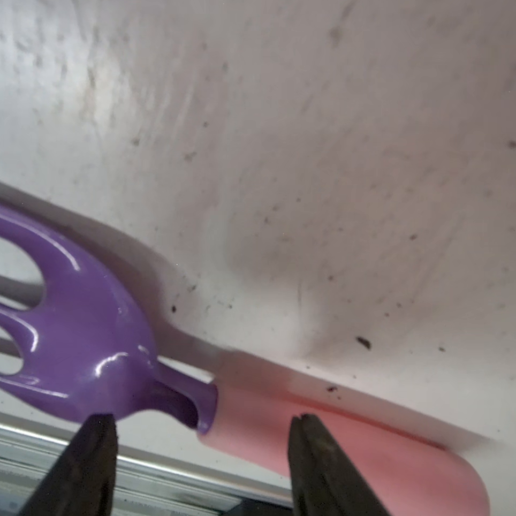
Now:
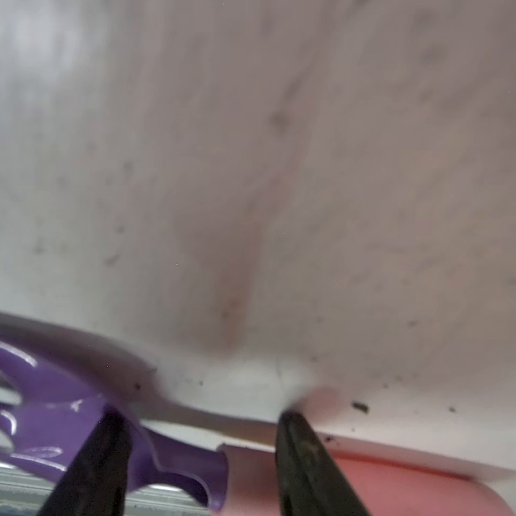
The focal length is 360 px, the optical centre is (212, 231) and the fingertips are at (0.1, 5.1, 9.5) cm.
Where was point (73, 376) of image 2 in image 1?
[116, 283]
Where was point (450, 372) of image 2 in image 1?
[441, 300]
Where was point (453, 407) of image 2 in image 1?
[443, 345]
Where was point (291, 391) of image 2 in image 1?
[307, 318]
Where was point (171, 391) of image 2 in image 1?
[202, 316]
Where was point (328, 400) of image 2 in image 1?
[337, 334]
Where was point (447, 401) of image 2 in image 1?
[438, 337]
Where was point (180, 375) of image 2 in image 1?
[214, 295]
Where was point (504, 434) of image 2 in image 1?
[483, 388]
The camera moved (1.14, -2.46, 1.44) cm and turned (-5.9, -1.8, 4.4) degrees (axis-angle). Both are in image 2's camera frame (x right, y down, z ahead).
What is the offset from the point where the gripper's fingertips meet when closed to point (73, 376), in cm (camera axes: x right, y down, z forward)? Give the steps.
In image 1: (116, 283)
Lens distortion: small
Corrected for the turn = (116, 283) rotated by (5.9, 1.8, -4.4) degrees = (132, 252)
Disparity in y = 252 - 376 = -124 px
Pixels from centre = 252 - 231 = 21 px
Depth = (focal length * move down - pixels from centre * move ahead) / disparity = (360 * (-2.46) - 21 * 1.44) / (-124) = (-885.6 - 30.24) / (-124) = -915.84 / (-124) = 7.4 cm
Right of the camera ~ -2.9 cm
Down from the camera ~ 2.8 cm
From the fingertips = (right, down, depth) - fingertips = (-2.9, 2.8, 7.4) - (0.1, 5.1, 9.5) = (-3.0, -2.3, -2.1) cm
Between the fingers? no
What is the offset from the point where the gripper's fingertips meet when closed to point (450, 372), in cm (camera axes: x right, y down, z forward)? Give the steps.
In image 1: (441, 300)
Lens distortion: small
Corrected for the turn = (441, 300) rotated by (5.9, 1.8, -4.4) degrees = (458, 245)
Disparity in y = 245 - 372 = -127 px
Pixels from centre = 245 - 231 = 14 px
Depth = (focal length * move down - pixels from centre * move ahead) / disparity = (360 * (-2.46) - 14 * 1.44) / (-127) = (-885.6 - 20.16) / (-127) = -905.76 / (-127) = 7.1 cm
Right of the camera ~ 4.7 cm
Down from the camera ~ 2.6 cm
From the fingertips = (right, down, depth) - fingertips = (4.7, 2.6, 7.1) - (0.1, 5.1, 9.5) = (4.6, -2.5, -2.4) cm
Between the fingers? no
